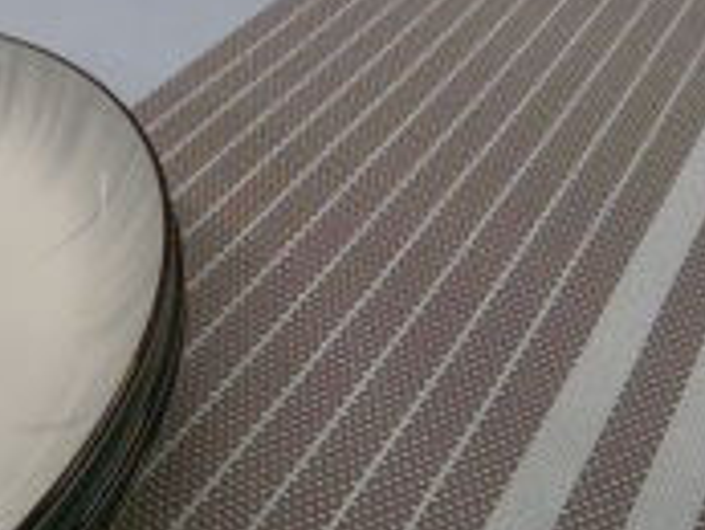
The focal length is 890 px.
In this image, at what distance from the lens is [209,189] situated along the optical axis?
0.24m

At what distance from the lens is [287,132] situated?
0.26 m

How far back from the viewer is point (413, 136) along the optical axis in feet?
0.86

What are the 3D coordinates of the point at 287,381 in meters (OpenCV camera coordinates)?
(-0.015, 0.026, 0.201)

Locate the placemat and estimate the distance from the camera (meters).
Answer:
(584,197), 0.244 meters

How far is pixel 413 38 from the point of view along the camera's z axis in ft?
0.98

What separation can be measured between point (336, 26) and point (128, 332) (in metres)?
0.16

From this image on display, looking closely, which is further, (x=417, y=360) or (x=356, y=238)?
(x=356, y=238)

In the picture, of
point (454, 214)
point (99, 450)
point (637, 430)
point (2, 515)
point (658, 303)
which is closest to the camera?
point (99, 450)

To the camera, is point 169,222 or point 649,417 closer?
point 169,222

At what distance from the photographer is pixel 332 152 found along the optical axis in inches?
10.06

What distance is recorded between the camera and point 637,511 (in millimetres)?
182

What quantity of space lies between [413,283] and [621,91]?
10.7cm

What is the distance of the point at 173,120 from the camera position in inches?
10.39

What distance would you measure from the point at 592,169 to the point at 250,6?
0.449ft

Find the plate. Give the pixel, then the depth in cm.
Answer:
(42, 230), 20.7 cm

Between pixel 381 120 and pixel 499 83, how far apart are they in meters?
0.04

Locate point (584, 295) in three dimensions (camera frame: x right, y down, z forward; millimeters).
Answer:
(56, 7, 220)

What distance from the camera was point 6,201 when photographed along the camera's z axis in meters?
0.21
